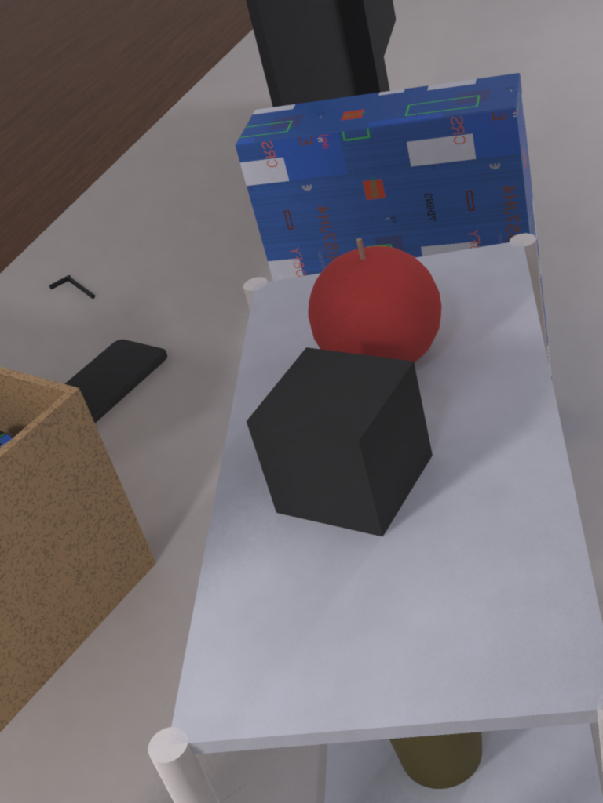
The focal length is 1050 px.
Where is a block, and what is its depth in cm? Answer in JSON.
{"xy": [342, 439], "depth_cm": 40.0}
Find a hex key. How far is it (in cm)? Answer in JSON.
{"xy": [74, 283], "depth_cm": 119.3}
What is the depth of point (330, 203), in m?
0.706
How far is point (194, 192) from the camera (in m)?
1.327
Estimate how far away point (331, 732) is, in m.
0.358
